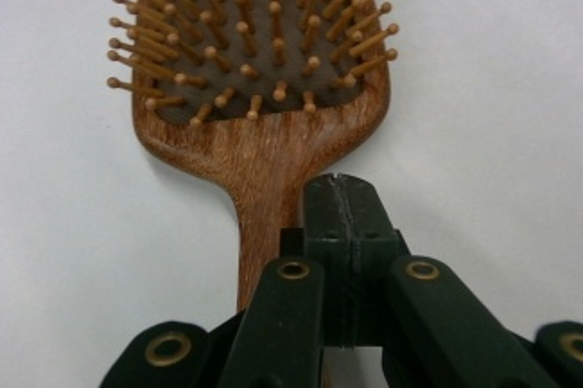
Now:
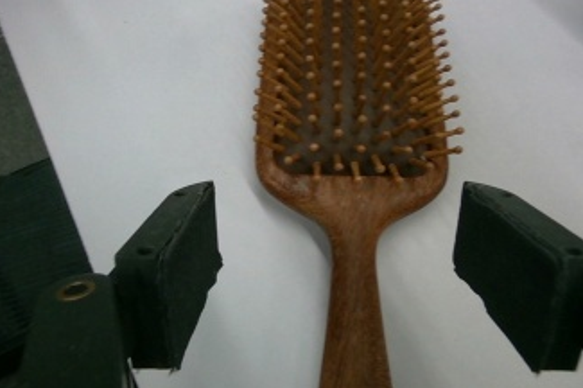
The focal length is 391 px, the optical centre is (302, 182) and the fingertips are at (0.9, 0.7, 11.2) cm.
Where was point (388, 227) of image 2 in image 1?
[314, 175]
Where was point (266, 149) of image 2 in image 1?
[142, 99]
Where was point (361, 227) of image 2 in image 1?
[273, 182]
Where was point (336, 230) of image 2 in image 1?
[240, 191]
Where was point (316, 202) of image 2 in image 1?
[211, 157]
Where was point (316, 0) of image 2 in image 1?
out of view
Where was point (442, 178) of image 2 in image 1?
[382, 100]
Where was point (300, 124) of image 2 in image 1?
[177, 57]
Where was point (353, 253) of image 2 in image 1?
[262, 218]
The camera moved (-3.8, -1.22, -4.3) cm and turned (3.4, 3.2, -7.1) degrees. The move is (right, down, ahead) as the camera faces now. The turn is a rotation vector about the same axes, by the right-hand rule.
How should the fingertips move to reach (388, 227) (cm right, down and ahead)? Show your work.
Same point in image 1: (314, 175)
Lens distortion: small
Corrected for the turn = (314, 175) rotated by (-3.4, -3.2, 7.1) degrees = (292, 198)
Disparity in x = 292 - 388 = -96 px
Pixels from centre = 292 - 302 = -10 px
Depth = (focal length × move right - pixels from centre × move ahead) / disparity = (391 × (-3.8) - (-10) × (-4.3)) / (-96) = (-1485.8 - 43) / (-96) = -1528.8 / (-96) = 15.9 cm
Right of the camera = (x - centre x) × depth / focal length = (388 - 302) × 15.9 / 391 = 3.5 cm
Down from the camera = (y - centre y) × depth / focal length = (227 - 182) × 15.9 / 391 = 1.8 cm
From the fingertips = (right, down, depth) - fingertips = (3.5, 1.8, 15.9) - (0.9, 0.7, 11.2) = (2.6, 1.1, 4.7) cm
Between the fingers? no
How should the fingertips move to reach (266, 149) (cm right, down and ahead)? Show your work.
Same point in image 1: (142, 99)
Lens distortion: small
Corrected for the turn = (142, 99) rotated by (-3.4, -3.2, 7.1) degrees = (128, 101)
Disparity in x = 128 - 266 = -138 px
Pixels from centre = 128 - 302 = -174 px
Depth = (focal length × move right - pixels from centre × move ahead) / disparity = (391 × (-3.8) - (-174) × (-4.3)) / (-138) = (-1485.8 - 748.2) / (-138) = -2234 / (-138) = 16.2 cm
Right of the camera = (x - centre x) × depth / focal length = (266 - 302) × 16.2 / 391 = -1.5 cm
Down from the camera = (y - centre y) × depth / focal length = (149 - 182) × 16.2 / 391 = -1.4 cm
From the fingertips = (right, down, depth) - fingertips = (-1.5, -1.4, 16.2) - (0.9, 0.7, 11.2) = (-2.4, -2.1, 5.0) cm
Between the fingers? no
